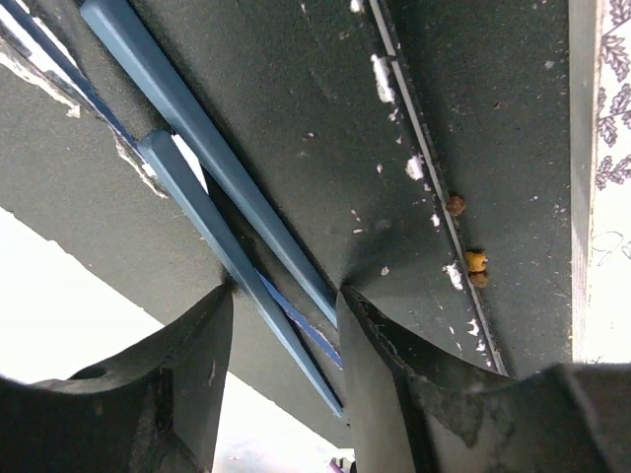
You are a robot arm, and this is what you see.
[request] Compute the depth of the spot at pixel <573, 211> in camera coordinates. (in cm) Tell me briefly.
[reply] Roughly 12.9 centimeters.
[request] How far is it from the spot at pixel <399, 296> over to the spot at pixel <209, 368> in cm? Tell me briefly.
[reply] ~7.3 centimeters
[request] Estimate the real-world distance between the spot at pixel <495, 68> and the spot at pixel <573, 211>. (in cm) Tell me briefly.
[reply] The distance is about 5.3 centimeters.
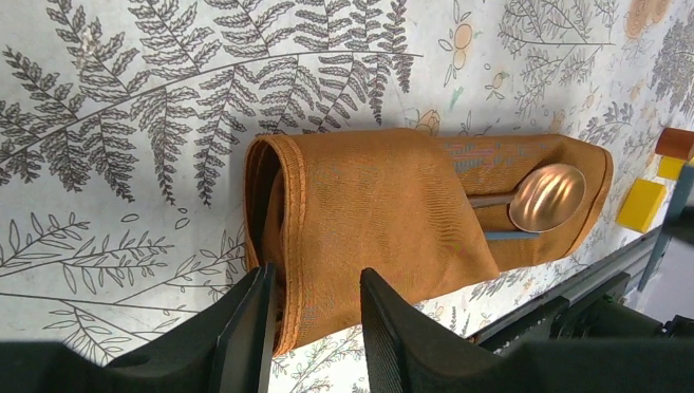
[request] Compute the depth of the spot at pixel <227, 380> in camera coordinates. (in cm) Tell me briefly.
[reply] Roughly 7.8 centimeters.
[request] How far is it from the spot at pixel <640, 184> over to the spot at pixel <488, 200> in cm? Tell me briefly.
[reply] ~32.1 centimeters
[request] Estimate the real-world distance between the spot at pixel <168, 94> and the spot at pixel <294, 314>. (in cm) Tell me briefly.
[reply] The distance is about 8.3 centimeters.
